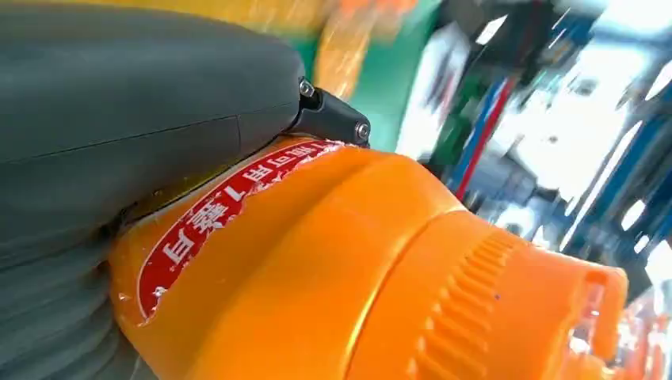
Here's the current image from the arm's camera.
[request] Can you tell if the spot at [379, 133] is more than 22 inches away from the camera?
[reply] yes
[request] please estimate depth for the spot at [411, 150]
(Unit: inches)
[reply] 43.1 inches
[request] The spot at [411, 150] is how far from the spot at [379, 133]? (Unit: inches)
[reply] 13.1 inches
